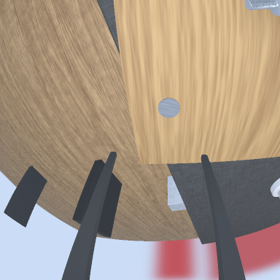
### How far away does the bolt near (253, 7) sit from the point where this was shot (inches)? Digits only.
2.4

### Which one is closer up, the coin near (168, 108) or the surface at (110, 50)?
coin near (168, 108)

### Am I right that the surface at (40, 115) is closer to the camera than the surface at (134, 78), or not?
no

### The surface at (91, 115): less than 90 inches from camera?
yes

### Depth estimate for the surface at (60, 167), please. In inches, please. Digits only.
66.2

